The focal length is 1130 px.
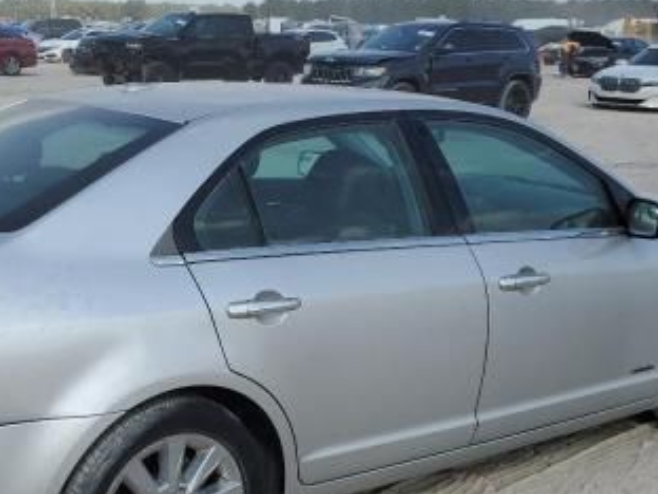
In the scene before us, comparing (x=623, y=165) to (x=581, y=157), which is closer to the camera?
(x=581, y=157)

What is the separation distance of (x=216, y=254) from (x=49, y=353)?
24.6 inches

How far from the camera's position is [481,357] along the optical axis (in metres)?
3.89

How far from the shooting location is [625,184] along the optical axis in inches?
179

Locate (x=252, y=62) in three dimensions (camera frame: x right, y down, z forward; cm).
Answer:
(-180, -427, 2654)

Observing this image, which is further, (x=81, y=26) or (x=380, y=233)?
(x=81, y=26)

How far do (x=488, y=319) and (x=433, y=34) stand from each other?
16.2m

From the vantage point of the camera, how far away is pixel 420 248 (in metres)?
3.78

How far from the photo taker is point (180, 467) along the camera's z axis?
3197mm

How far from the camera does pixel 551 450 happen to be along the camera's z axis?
4.79 m

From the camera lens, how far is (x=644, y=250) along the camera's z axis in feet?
14.8

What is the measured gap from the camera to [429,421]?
3.82 metres

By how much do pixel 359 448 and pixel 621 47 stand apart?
119ft

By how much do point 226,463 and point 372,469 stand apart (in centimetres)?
61

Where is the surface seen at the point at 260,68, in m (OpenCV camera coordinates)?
(-1.61, -4.15, 26.72)

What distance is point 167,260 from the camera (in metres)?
3.16

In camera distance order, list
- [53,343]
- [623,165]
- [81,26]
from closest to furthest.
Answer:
[53,343]
[623,165]
[81,26]

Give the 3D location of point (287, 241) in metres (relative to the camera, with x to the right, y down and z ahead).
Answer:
(-0.13, -0.02, 3.50)

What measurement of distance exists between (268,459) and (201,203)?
828 millimetres

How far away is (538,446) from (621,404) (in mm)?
454

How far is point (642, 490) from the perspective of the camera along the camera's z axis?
14.6 ft

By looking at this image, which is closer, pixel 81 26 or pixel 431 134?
pixel 431 134

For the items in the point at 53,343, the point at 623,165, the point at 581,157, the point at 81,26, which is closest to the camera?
the point at 53,343
